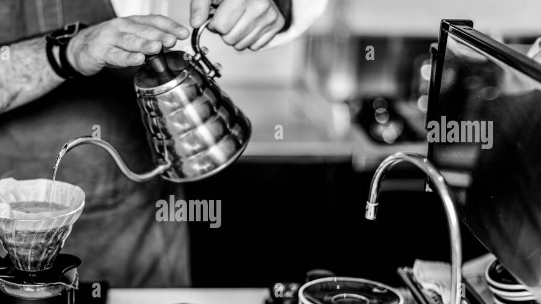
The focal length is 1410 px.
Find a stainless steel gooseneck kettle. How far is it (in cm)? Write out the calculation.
Pixel: (182, 117)
Endpoints: (169, 179), (206, 20)
Span in pixels = √((206 − 169)² + (179 − 20)²) = 163 px
Real span ≈ 18.3 cm
Depth = focal length × real span / span in pixels = 1410 × 18.3 / 163 = 158.3 cm
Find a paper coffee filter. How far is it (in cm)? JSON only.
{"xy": [29, 227], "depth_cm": 145.2}
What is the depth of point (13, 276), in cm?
148.8
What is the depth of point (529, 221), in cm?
133.6
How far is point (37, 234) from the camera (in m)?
1.47
